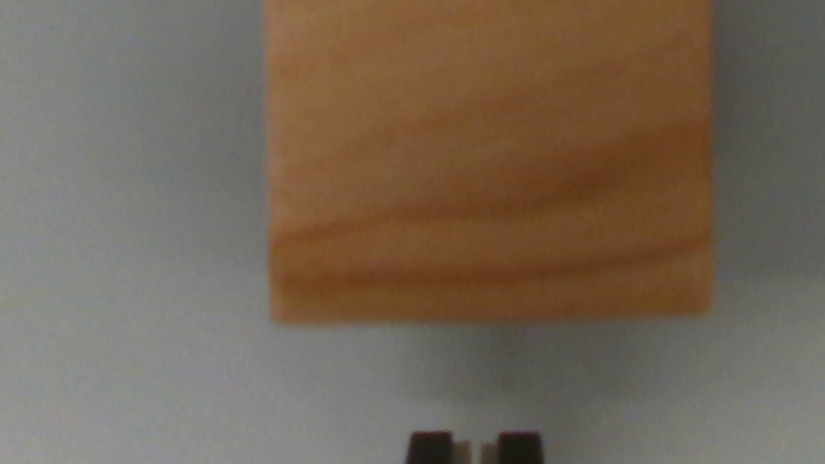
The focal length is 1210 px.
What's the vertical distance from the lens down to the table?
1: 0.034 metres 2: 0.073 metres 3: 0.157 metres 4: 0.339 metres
3: 0.157 metres

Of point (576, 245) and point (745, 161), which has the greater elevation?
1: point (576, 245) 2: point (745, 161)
1: point (576, 245)

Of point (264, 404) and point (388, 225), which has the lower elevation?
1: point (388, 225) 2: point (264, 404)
2: point (264, 404)

